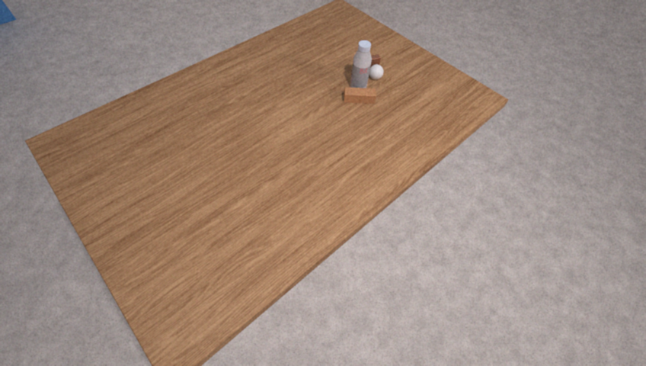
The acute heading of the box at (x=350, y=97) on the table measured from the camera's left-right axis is 1 deg.
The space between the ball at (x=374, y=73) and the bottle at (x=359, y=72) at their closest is 2.1 centimetres.
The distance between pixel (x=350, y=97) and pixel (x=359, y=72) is 6.5 centimetres.
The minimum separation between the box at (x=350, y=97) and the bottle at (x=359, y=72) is 1.3 centimetres.
